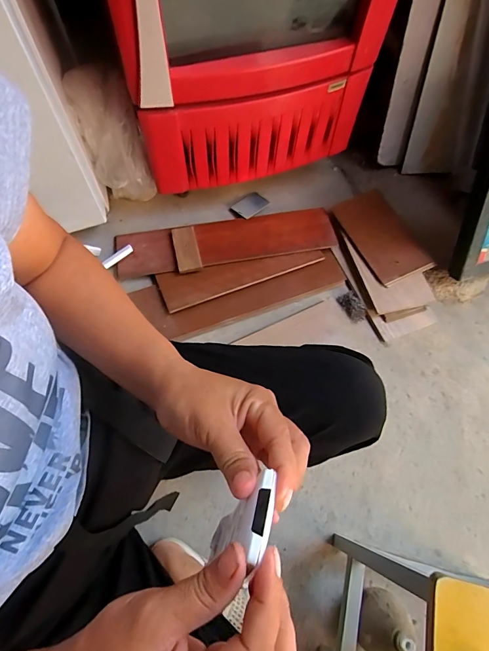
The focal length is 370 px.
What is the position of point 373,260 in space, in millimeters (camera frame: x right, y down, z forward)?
(353, -176, 1002)

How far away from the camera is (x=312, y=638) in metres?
0.697

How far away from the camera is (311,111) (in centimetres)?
88.0

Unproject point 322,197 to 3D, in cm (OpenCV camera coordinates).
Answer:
(24.1, -39.8, 114.1)

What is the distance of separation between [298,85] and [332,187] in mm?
390

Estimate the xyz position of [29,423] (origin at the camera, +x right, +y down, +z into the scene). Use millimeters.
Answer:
(-138, 63, 236)

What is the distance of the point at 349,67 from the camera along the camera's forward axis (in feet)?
2.766

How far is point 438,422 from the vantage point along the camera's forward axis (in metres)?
0.881

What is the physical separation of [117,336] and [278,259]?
0.757 meters

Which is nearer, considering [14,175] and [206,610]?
[206,610]

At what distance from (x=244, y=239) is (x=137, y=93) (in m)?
0.429

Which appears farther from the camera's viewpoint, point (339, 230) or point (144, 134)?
point (339, 230)

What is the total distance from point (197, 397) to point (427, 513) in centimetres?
76.4

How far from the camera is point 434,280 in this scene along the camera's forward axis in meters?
1.015

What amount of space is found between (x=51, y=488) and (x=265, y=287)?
0.769m

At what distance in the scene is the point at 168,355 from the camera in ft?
0.973

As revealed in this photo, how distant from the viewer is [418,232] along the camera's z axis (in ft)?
3.387

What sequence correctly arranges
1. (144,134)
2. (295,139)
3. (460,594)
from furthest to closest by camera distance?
(295,139) → (144,134) → (460,594)

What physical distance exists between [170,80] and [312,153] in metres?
0.464

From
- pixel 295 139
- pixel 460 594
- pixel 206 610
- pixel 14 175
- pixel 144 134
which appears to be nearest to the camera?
pixel 206 610

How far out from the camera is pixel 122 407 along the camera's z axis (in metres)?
0.388

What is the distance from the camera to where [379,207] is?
1.083 metres

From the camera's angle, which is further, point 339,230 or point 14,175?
point 339,230
